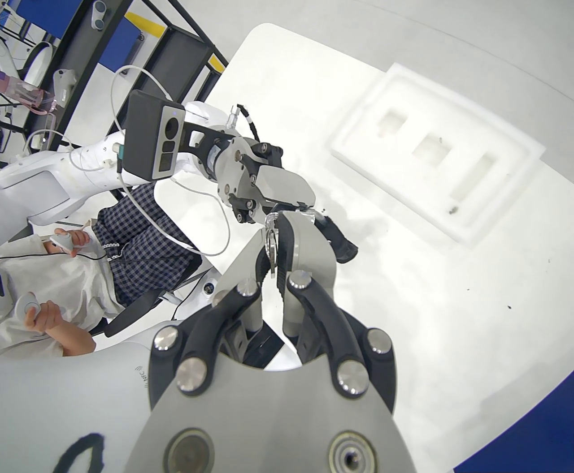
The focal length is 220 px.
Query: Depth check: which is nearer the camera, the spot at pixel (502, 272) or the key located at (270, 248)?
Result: The closer one is the key located at (270, 248).
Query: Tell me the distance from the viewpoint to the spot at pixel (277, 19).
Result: Approximately 1.245 m.
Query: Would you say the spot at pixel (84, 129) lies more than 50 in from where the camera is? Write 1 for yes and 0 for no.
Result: 1
